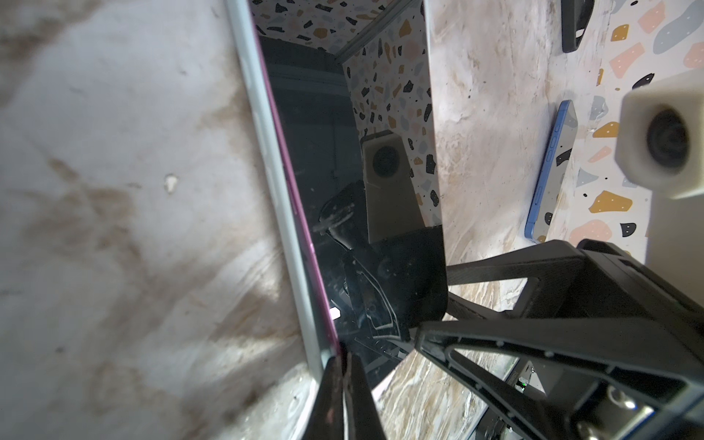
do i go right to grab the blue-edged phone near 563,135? Yes.
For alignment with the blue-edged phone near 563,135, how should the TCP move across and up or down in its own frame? Right: 242 millimeters, up: 54 millimeters.
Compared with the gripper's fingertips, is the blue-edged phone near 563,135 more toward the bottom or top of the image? Top.
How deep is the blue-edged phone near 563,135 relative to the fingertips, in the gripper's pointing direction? Approximately 224 millimeters.
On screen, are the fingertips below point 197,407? No.
